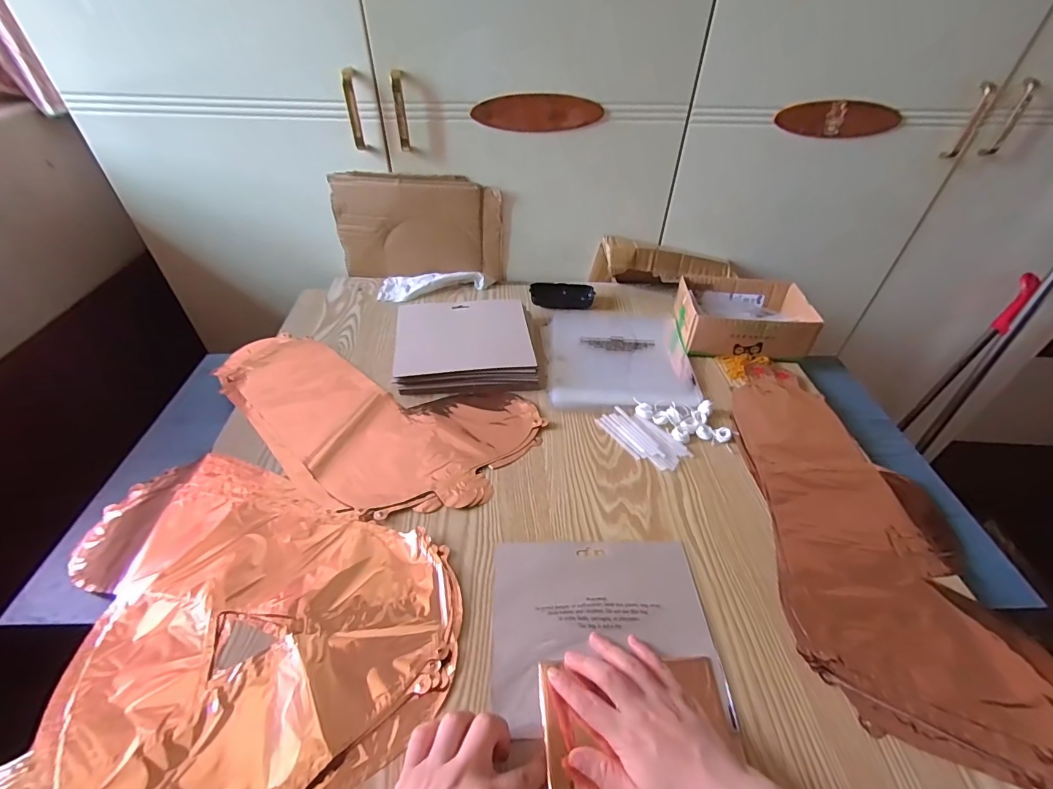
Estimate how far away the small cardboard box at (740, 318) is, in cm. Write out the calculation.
Edges: (674, 314), (824, 322)
Actual size ≈ 23.3 cm
Size in the image = √((824 - 674)² + (322 - 314)²) = 150 px
Focal length ≈ 460 px
Distance from the camera = focal length · actual size / size in the image = 460 · 23.3 / 150 = 71.5 cm
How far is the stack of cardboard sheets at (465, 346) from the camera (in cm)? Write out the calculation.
Edges: (394, 352), (533, 344)
Actual size ≈ 20.5 cm
Size in the image = √((533 - 394)² + (352 - 344)²) = 139 px
Distance from the camera = focal length · actual size / size in the image = 460 · 20.5 / 139 = 67.8 cm
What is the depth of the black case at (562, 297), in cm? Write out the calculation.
Edges: (530, 295), (594, 297)
Actual size ≈ 11.1 cm
Size in the image = √((594 - 530)² + (297 - 295)²) = 64 px
Distance from the camera = focal length · actual size / size in the image = 460 · 11.1 / 64 = 79.8 cm
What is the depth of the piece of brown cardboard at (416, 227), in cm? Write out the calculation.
Edges: (334, 221), (504, 228)
Actual size ≈ 29.1 cm
Size in the image = √((504 - 334)² + (228 - 221)²) = 170 px
Distance from the camera = focal length · actual size / size in the image = 460 · 29.1 / 170 = 78.7 cm
